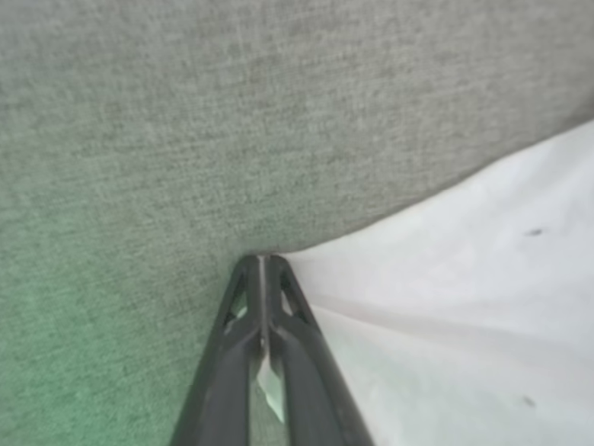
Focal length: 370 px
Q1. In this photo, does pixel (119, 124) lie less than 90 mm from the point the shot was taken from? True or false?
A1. True.

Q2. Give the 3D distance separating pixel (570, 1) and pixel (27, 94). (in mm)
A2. ~119 mm.

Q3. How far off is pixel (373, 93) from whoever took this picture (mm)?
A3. ~81 mm.

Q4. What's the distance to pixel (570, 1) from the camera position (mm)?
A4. ~85 mm.

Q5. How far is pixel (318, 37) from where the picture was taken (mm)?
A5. ~75 mm.

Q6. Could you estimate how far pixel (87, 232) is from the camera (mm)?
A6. ~75 mm.

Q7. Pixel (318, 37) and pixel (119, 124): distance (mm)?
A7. ~44 mm.

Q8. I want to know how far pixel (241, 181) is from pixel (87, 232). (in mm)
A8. ~34 mm.

